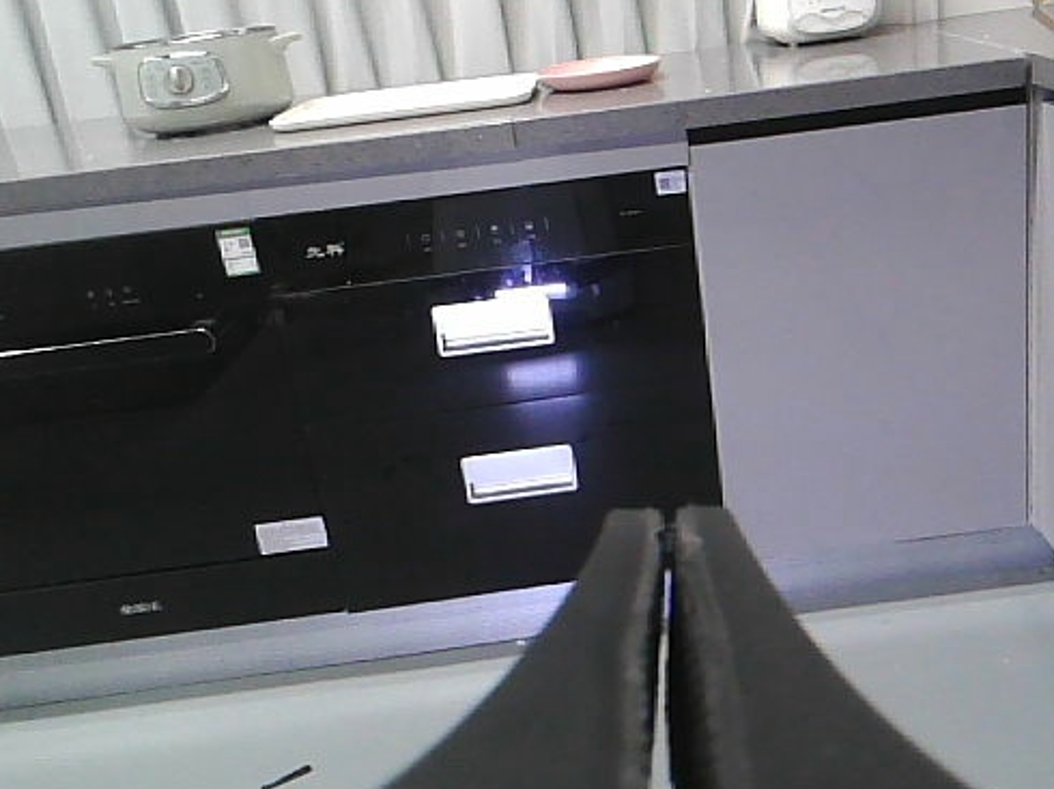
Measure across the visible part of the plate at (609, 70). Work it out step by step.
Real size ≈ 17.4 cm
Opposite edges: (541, 81), (656, 64)
Size in the image = sqrt((656 - 541)^2 + (81 - 64)^2) = 116 px
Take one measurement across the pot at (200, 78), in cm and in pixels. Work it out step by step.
Real size ≈ 13.8 cm
Opposite edges: (194, 33), (208, 128)
Size in the image = sqrt((208 - 194)^2 + (128 - 33)^2) = 96 px
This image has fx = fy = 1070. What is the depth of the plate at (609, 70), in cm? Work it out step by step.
Depth = focal length * real size / size in the image = 1070 * 17.4 / 116 = 160.5 cm
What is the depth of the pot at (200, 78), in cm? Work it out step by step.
Depth = focal length * real size / size in the image = 1070 * 13.8 / 96 = 153.8 cm
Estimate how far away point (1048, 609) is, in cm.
162.5
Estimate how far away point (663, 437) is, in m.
1.585
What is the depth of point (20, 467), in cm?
152.3
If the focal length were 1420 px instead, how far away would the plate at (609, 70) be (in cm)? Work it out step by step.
Depth = focal length * real size / size in the image = 1420 * 17.4 / 116 = 213.0 cm
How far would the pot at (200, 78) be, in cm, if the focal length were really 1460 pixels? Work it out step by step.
Depth = focal length * real size / size in the image = 1460 * 13.8 / 96 = 209.9 cm
